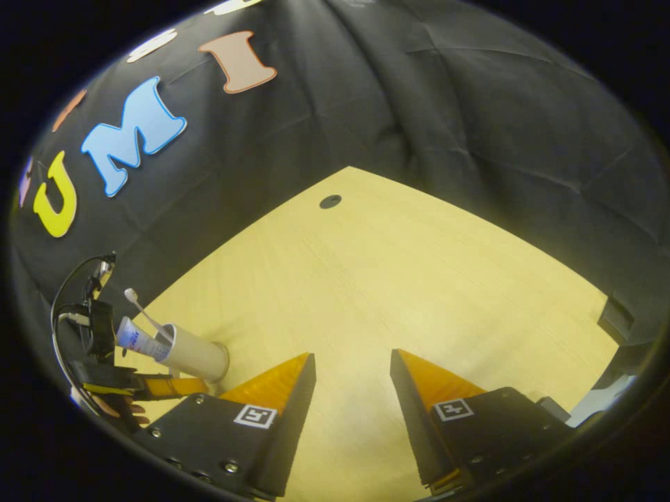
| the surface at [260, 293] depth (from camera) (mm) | 389 |
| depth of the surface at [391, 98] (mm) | 503 |
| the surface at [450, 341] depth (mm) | 205 |
